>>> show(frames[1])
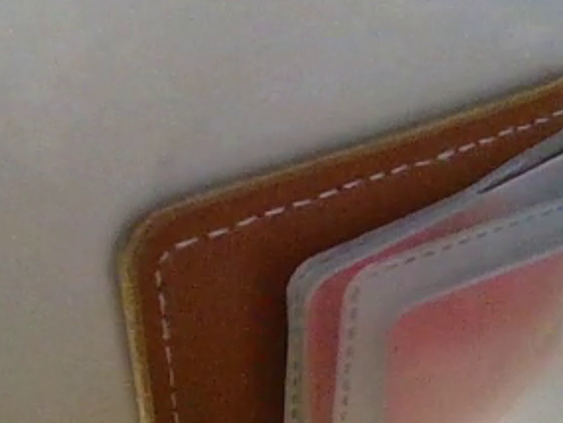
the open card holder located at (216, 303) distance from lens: 7.1 cm
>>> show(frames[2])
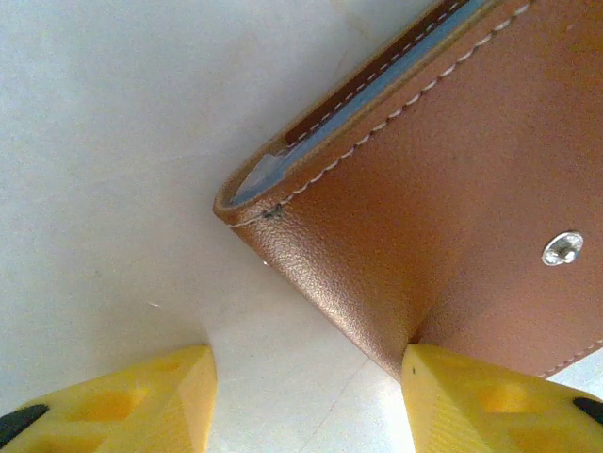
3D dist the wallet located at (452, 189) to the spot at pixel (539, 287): 4.1 cm
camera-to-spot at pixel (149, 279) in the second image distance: 8.0 cm
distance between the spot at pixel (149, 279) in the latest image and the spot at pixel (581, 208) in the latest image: 9.7 cm
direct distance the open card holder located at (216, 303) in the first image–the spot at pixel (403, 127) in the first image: 2.8 cm
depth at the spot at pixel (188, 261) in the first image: 6.8 cm
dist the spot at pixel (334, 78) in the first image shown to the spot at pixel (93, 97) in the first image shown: 2.4 cm
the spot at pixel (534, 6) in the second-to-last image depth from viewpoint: 8.8 cm
